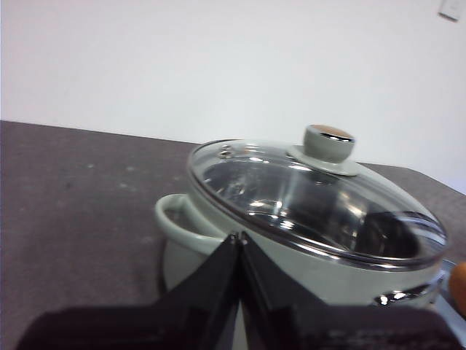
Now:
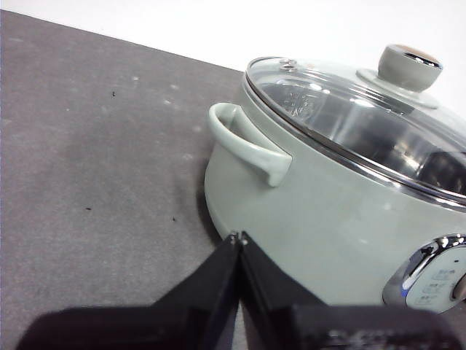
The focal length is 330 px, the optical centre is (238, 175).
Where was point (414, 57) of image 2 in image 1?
[329, 136]
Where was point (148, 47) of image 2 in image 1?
[102, 132]
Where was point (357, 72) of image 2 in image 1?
[286, 152]
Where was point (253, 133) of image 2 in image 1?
[198, 221]
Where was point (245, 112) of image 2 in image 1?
[191, 200]
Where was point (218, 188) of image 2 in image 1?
[176, 273]
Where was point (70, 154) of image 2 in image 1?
[26, 257]
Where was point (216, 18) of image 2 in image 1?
[166, 100]
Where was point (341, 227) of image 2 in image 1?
hidden
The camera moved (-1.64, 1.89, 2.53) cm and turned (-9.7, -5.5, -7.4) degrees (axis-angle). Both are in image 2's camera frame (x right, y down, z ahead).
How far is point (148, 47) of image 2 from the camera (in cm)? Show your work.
In image 1: (102, 132)
Lens distortion: small
Corrected for the turn = (102, 132) rotated by (9.7, 5.5, 7.4) degrees = (143, 60)
Disparity in y = 60 - 47 = 13 px
Pixels from centre = 60 - 175 = -115 px
Depth = (focal length * move down - pixels from centre * move ahead) / disparity = (330 * 1.89 - (-115) * 2.53) / 13 = (623.7 - (-290.95)) / 13 = 914.65 / 13 = 70.4 cm
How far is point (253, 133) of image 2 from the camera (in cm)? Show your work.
In image 1: (198, 221)
Lens distortion: small
Corrected for the turn = (198, 221) rotated by (9.7, 5.5, 7.4) degrees = (228, 161)
Disparity in y = 161 - 133 = 28 px
Pixels from centre = 161 - 175 = -14 px
Depth = (focal length * move down - pixels from centre * move ahead) / disparity = (330 * 1.89 - (-14) * 2.53) / 28 = (623.7 - (-35.42)) / 28 = 659.12 / 28 = 23.5 cm
